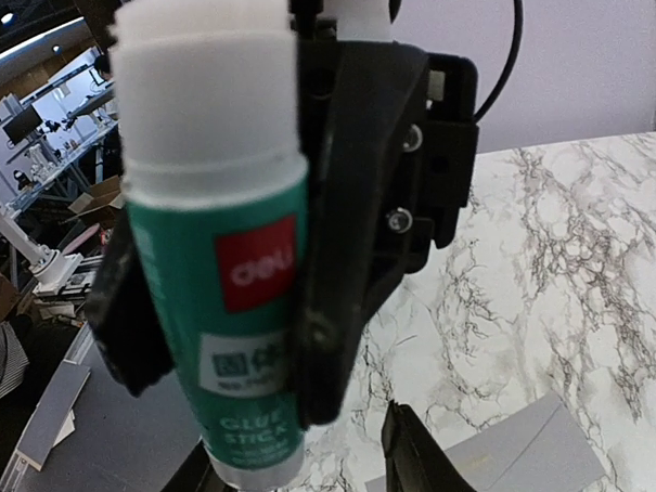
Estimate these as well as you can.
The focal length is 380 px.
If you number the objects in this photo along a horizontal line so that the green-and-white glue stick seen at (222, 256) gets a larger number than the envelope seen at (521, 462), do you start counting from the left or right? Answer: right
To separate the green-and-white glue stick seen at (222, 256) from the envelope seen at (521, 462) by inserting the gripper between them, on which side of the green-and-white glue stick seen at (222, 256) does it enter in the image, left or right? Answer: right
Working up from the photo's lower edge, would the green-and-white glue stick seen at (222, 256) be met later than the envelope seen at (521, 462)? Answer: yes
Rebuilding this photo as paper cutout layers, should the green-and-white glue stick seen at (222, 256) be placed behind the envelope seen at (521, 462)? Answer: no
